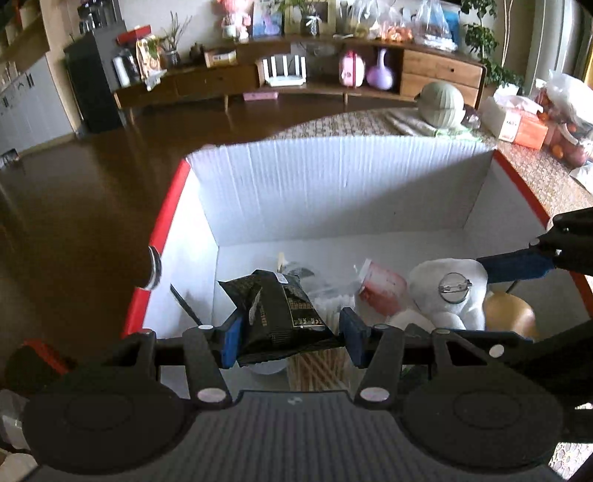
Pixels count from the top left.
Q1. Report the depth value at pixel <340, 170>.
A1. about 215 mm

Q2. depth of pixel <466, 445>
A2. about 37 mm

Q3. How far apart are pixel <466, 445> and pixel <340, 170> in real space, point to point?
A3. about 205 mm

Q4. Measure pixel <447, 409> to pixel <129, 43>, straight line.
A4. about 2350 mm

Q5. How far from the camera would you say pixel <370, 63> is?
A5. about 1303 mm

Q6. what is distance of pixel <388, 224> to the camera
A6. about 260 mm

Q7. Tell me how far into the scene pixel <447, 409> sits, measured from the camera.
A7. about 49 mm

